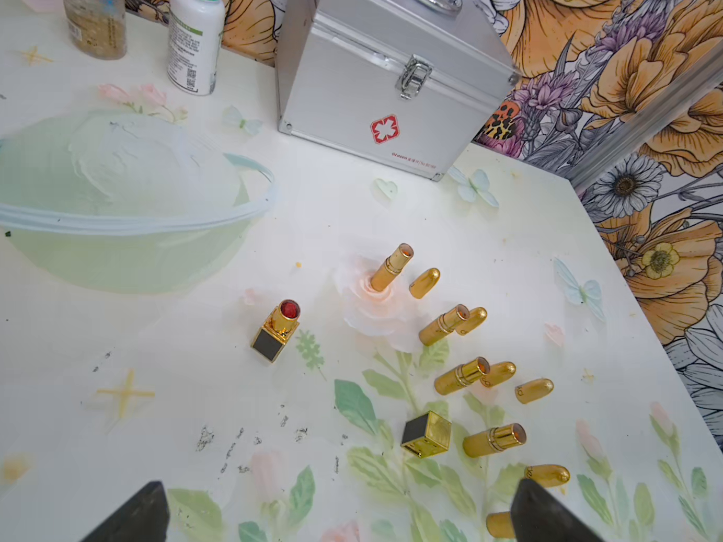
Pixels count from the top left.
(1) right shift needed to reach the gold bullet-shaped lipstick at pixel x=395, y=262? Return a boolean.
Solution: True
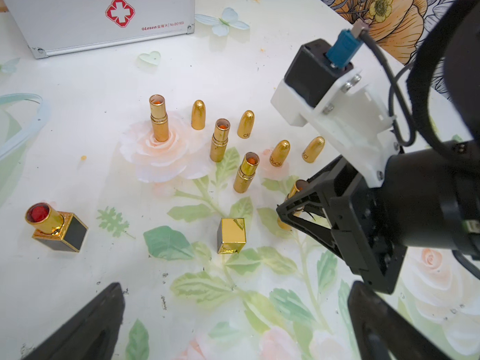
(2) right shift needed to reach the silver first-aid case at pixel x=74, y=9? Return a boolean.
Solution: False
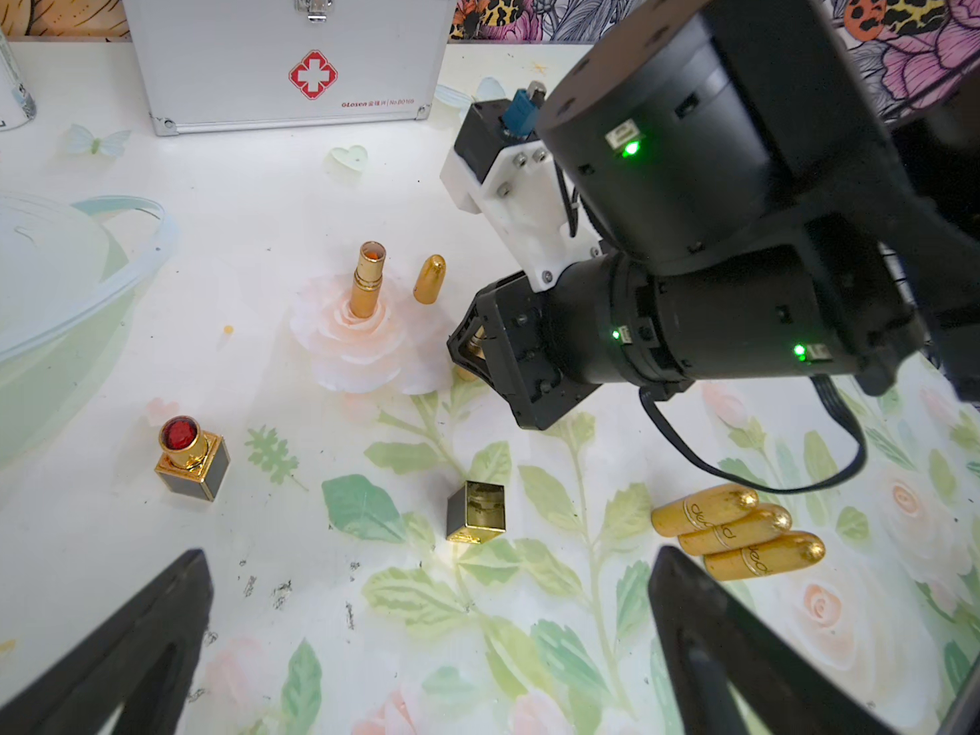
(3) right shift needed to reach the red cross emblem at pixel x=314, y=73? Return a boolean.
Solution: False
